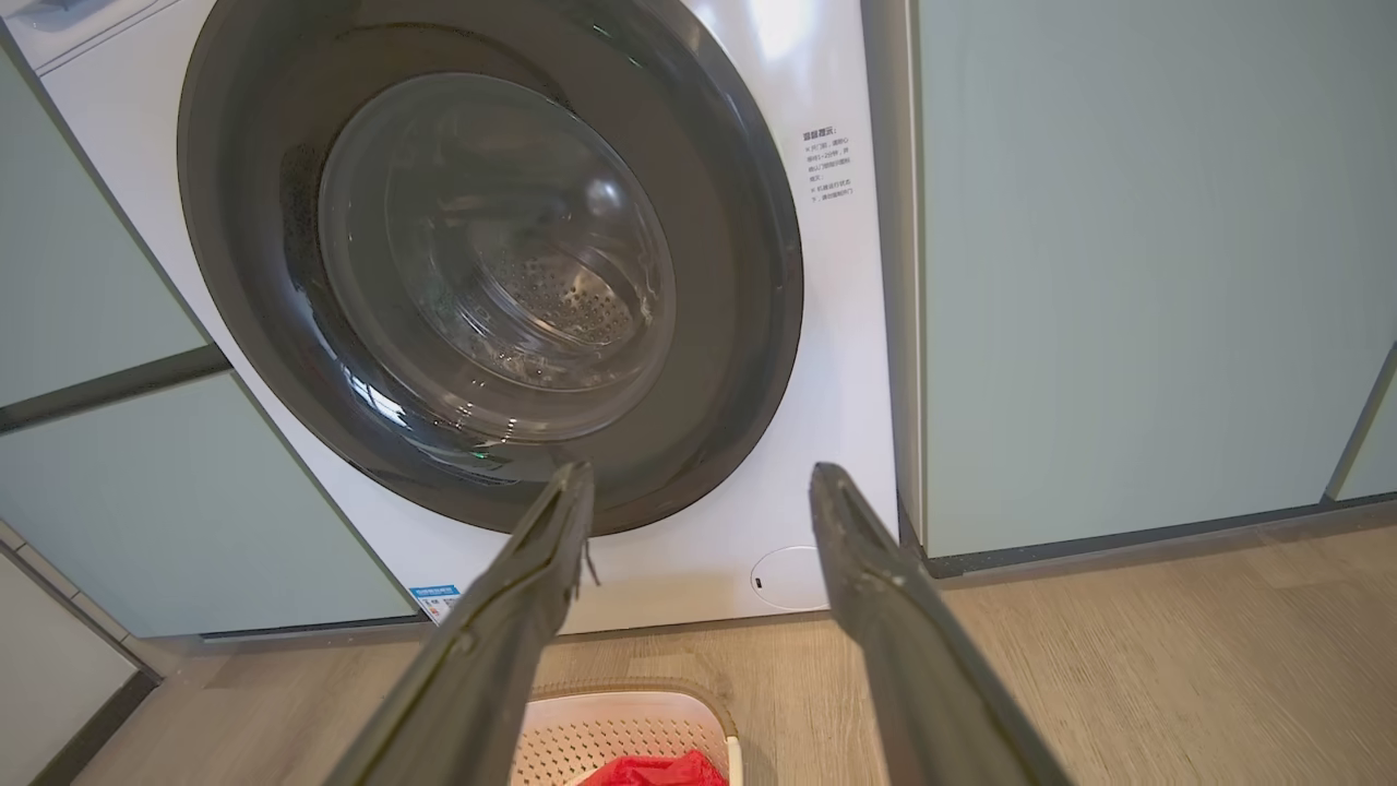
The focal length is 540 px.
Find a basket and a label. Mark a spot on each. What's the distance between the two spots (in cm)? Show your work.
Basket: at (598, 722), depth ≈ 50.5 cm
Label: at (826, 143), depth ≈ 38.1 cm
Offset across the image ≈ 52.4 cm
Depth offset = 50.5 − 38.1 = 12.4 cm
Straight-line distance = √(offset across the image² + depth offset²) = √(52.4² + 12.4²) = 53.8 cm
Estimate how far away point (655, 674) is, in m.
0.644
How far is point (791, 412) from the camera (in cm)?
49.0
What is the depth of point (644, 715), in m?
0.492
